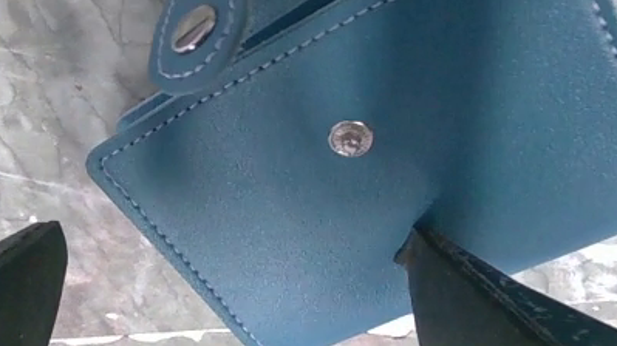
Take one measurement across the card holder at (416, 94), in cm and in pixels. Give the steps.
Real span ≈ 10.3 cm
Opposite edges: (117, 206), (613, 13)
Span in the image = √((613 − 117)² + (206 − 13)²) = 532 px
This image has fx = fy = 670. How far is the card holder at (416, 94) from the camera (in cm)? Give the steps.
Depth = focal length × real span ÷ span in the image = 670 × 10.3 ÷ 532 = 13.0 cm
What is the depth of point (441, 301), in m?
0.124
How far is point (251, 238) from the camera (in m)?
0.147
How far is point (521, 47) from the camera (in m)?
0.114
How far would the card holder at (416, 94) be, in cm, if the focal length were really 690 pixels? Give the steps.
Depth = focal length × real span ÷ span in the image = 690 × 10.3 ÷ 532 = 13.4 cm
